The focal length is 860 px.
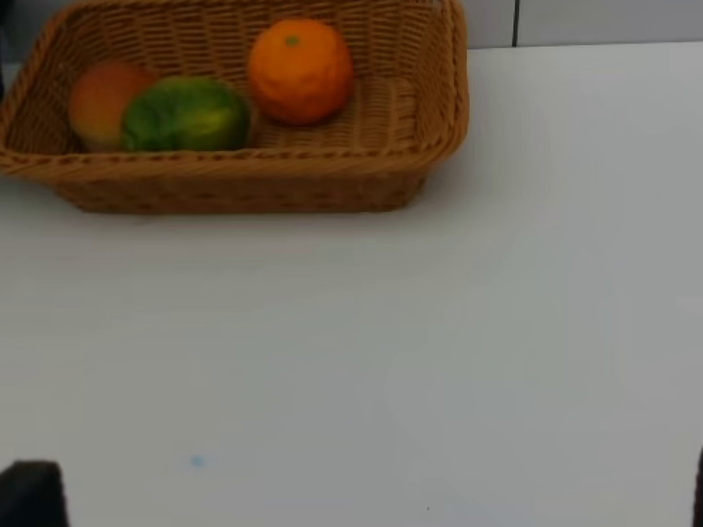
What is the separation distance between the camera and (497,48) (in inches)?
25.94

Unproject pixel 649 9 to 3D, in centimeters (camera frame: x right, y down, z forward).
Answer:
(21.6, -18.4, 63.0)

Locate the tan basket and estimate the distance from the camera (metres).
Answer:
(228, 175), 0.499 metres

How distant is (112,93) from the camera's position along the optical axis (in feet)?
1.795

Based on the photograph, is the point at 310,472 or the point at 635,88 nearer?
the point at 310,472

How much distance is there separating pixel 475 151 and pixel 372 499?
0.263 m

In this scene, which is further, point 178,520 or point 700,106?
point 700,106

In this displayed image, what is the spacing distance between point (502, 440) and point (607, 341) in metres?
0.087

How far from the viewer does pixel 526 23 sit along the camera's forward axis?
0.643 m

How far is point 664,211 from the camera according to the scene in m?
0.532

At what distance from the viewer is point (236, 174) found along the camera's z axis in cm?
49.7

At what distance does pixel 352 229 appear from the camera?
0.541 metres

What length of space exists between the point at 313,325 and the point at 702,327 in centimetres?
21.3

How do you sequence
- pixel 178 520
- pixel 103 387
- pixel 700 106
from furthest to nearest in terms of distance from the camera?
pixel 700 106 > pixel 103 387 > pixel 178 520

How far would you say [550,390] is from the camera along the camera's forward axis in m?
0.450

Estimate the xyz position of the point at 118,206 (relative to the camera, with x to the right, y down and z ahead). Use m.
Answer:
(-0.149, -0.036, 0.553)

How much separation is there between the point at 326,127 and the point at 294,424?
0.237 metres

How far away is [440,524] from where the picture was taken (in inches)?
15.92
